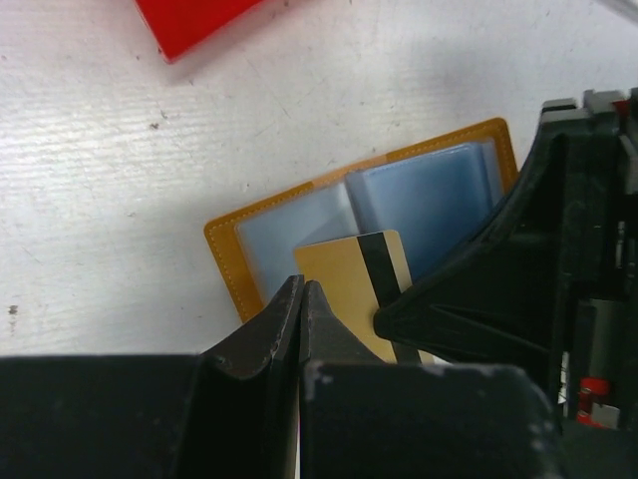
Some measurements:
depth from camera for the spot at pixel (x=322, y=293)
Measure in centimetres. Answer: It's 12.4 centimetres away.
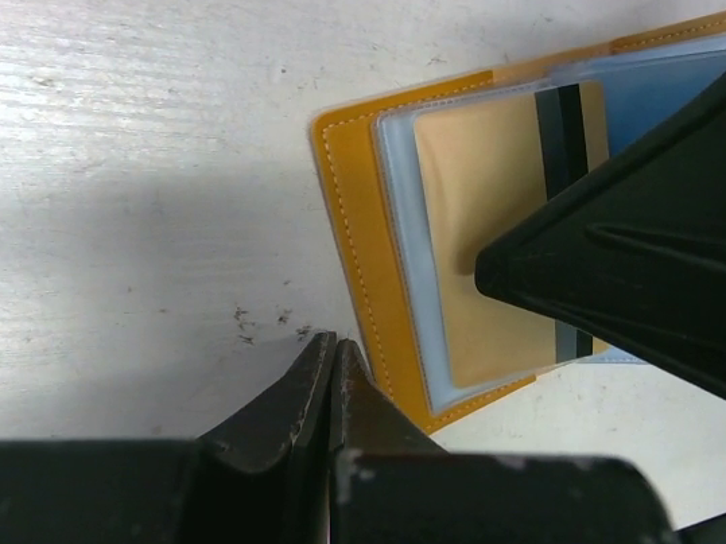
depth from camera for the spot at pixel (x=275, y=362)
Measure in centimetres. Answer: It's 14.7 centimetres away.
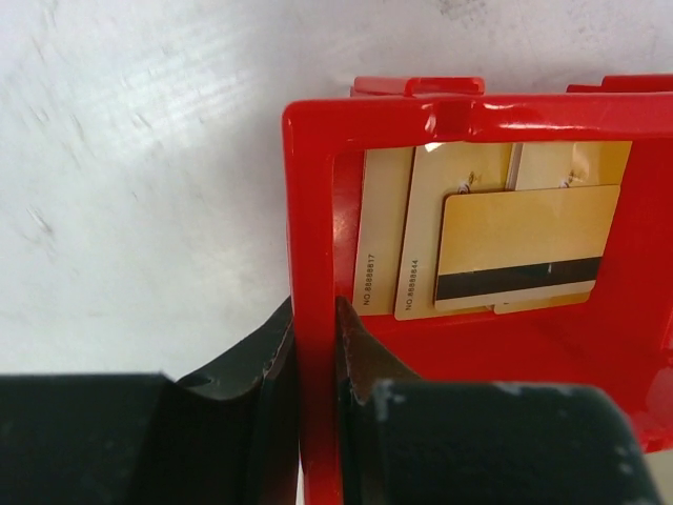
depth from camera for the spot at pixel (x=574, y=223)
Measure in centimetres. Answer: It's 19.3 centimetres away.
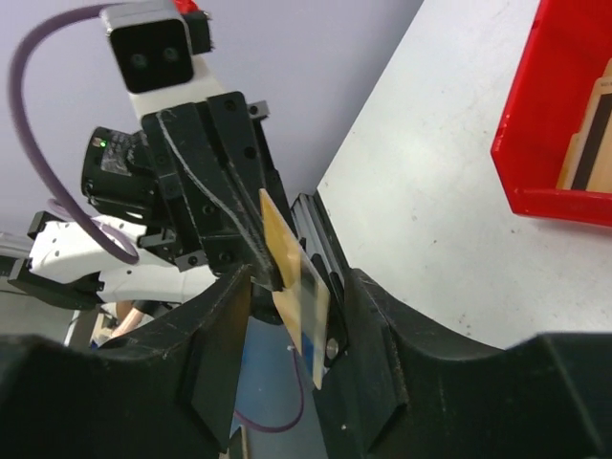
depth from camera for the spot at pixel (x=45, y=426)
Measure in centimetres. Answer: It's 3.7 centimetres away.
